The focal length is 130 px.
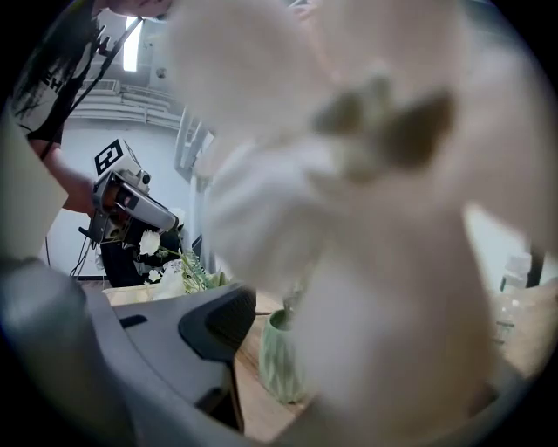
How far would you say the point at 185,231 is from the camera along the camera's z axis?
206.8cm

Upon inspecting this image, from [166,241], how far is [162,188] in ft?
3.140

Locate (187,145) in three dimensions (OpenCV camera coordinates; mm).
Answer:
(-1456, -1166, 1621)

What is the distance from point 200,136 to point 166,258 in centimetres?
180.7

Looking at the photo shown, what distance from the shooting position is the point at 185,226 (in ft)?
6.870

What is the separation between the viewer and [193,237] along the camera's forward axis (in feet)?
6.192

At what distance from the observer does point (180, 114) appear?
1.657 m

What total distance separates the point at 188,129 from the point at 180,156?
0.742m

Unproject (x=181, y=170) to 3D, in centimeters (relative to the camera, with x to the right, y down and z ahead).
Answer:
(-189.2, -95.2, 207.6)

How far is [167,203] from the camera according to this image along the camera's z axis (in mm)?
1921

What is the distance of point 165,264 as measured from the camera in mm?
1246

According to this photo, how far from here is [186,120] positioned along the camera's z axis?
0.995m

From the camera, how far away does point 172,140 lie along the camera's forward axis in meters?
1.861

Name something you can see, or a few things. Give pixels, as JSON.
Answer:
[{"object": "ribbed green vase", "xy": [283, 367]}]
